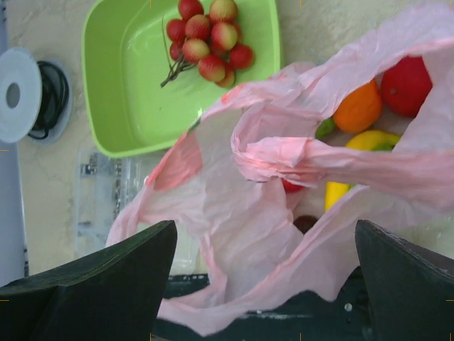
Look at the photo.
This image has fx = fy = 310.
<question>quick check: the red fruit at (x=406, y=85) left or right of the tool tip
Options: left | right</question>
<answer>right</answer>
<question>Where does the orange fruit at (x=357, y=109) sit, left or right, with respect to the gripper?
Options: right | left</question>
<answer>right</answer>
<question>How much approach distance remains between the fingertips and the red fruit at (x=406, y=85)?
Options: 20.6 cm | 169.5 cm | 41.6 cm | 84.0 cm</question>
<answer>20.6 cm</answer>
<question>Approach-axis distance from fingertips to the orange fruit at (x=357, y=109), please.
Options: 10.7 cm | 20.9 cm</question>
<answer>20.9 cm</answer>
